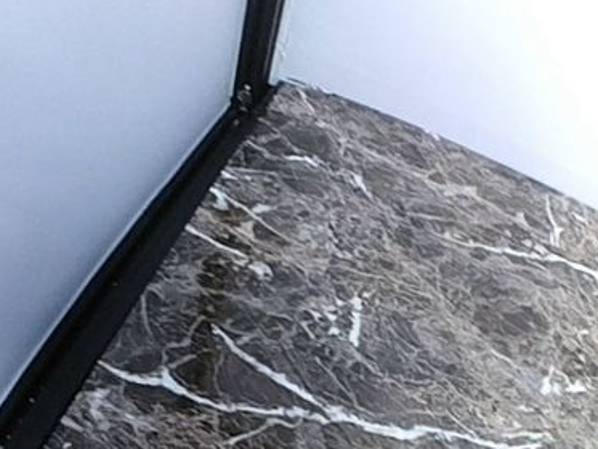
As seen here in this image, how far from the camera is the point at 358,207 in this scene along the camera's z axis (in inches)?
16.95

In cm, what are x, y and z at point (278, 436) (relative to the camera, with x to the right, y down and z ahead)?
(-1.0, 11.7, 28.9)

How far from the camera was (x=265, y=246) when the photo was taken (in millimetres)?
382

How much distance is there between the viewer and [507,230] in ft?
1.50

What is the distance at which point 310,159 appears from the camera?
1.502 feet

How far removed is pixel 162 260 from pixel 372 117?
0.26 m

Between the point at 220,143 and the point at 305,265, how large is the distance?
152 millimetres

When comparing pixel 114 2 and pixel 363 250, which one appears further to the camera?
pixel 363 250

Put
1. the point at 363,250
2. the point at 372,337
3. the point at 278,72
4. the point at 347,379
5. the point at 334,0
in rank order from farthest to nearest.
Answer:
the point at 278,72 → the point at 334,0 → the point at 363,250 → the point at 372,337 → the point at 347,379

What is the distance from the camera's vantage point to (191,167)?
436 mm

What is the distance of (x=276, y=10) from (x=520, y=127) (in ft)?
0.84

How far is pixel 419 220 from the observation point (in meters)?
0.44

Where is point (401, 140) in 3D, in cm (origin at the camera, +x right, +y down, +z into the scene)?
(9.6, -7.9, 50.7)

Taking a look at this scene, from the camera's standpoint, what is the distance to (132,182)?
14.26 inches

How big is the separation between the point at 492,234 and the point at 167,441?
311 mm

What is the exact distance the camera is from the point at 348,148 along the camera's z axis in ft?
1.57

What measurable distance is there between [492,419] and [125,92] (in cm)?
30.6

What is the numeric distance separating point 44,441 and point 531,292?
0.36m

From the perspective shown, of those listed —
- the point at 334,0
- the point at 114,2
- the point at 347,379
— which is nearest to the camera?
the point at 114,2

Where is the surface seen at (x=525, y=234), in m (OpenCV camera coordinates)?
(0.199, 0.006, 0.458)

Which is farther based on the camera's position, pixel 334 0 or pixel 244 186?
pixel 334 0

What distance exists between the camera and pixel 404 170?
1.564ft
